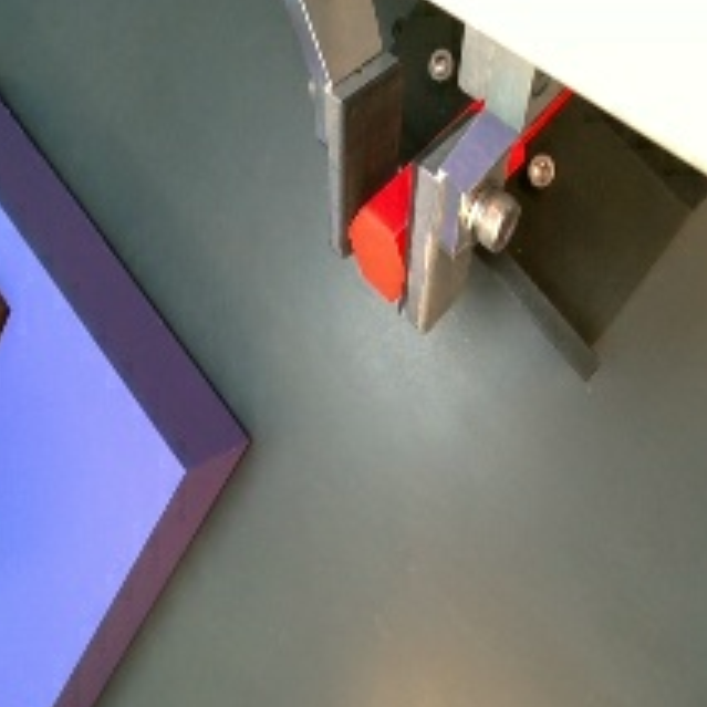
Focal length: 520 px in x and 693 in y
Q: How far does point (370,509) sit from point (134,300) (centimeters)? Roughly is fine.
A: around 14 cm
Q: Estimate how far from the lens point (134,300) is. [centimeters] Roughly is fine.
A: around 26 cm
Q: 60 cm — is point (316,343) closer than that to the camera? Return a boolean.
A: true
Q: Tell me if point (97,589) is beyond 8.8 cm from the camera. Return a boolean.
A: true
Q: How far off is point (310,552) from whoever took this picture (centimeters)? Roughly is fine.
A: around 25 cm
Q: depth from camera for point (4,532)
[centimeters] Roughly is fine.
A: around 24 cm
